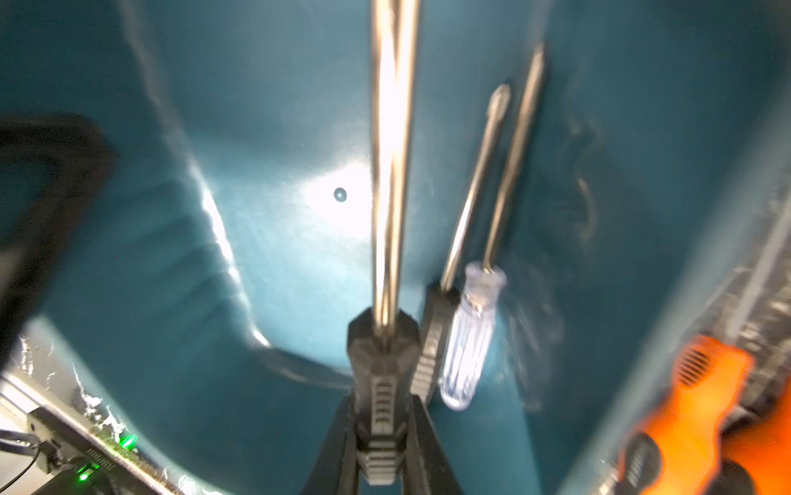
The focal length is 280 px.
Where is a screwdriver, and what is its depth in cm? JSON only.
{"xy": [476, 312], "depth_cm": 12.2}
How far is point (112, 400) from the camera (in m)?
0.103
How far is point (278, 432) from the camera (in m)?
0.141
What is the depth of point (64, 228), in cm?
7.3
